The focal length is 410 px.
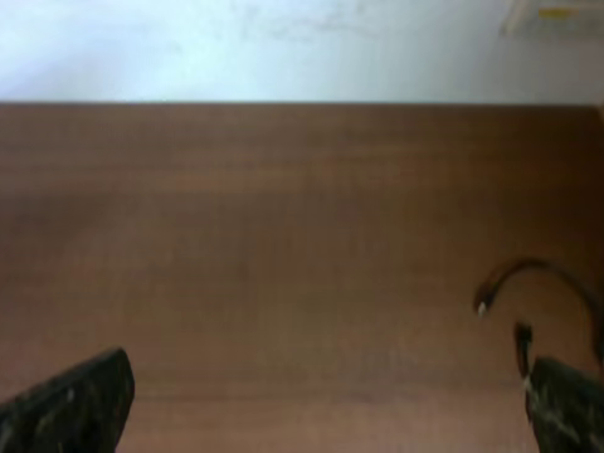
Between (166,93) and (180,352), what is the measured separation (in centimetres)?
36.6

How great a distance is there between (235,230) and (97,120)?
0.273 metres

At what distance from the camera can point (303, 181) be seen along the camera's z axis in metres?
0.575

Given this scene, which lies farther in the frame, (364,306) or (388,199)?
(388,199)

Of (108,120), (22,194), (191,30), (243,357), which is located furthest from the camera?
(108,120)

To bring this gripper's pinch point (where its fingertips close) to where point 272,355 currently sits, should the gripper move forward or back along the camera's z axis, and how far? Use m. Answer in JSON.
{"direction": "forward", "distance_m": 0.375}

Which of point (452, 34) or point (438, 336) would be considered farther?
point (452, 34)

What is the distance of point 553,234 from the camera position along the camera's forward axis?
0.548 metres

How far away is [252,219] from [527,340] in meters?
0.379

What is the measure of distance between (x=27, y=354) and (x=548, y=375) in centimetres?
53.0

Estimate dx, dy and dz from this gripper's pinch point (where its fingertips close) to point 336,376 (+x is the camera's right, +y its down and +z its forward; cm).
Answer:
(3.3, 13.5, 36.5)

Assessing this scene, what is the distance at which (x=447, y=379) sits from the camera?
46.0 centimetres

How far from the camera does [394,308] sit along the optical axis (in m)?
0.496

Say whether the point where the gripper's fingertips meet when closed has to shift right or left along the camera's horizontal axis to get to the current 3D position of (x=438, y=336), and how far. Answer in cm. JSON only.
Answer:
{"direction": "right", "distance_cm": 15.8}

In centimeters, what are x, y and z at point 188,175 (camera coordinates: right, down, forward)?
(-15.5, -7.0, 57.3)

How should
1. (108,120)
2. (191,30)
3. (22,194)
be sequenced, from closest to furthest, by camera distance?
(191,30) → (22,194) → (108,120)

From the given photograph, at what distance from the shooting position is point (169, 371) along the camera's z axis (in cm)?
46.0

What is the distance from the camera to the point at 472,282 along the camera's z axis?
514mm

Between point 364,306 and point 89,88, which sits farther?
point 89,88

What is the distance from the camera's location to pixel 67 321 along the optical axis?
48.3cm

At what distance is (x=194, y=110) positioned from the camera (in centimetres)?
62.5

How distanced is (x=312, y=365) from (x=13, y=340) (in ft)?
1.088

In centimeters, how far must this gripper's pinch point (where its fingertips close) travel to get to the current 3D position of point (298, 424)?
38.7

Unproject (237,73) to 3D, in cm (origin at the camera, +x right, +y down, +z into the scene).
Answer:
(-8.9, -21.4, 57.8)

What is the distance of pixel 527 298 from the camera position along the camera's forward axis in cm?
50.5

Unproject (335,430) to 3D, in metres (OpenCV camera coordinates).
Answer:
(0.036, 0.219, 0.436)

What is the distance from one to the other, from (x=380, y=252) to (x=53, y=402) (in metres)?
0.481
